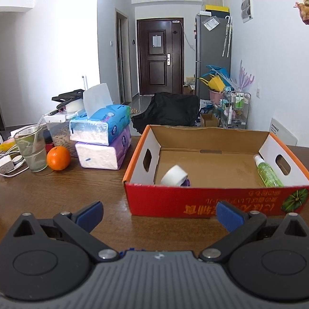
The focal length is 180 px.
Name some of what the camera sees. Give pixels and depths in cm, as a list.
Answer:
- green bottle (267,175): 31.4 cm

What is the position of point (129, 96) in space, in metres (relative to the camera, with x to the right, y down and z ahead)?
(-0.557, -1.289, 3.832)

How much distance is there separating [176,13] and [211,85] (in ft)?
8.801

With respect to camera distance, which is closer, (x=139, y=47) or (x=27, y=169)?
(x=27, y=169)

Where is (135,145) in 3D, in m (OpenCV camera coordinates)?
(-0.056, -0.025, 0.506)

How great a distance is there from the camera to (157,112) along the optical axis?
169.5 cm

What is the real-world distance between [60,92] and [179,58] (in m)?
2.985

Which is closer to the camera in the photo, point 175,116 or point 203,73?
point 175,116

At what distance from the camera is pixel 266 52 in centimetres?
121.1

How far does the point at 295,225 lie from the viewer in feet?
0.234

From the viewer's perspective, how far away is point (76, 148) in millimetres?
380

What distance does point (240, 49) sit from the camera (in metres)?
1.873

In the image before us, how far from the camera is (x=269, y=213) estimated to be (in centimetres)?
25.0

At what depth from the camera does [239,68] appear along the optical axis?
2008 millimetres

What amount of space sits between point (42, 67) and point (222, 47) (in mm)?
3033

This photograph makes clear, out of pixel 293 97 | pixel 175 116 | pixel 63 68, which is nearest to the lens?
pixel 293 97

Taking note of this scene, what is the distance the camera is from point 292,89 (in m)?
0.909

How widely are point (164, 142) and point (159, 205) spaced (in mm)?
226
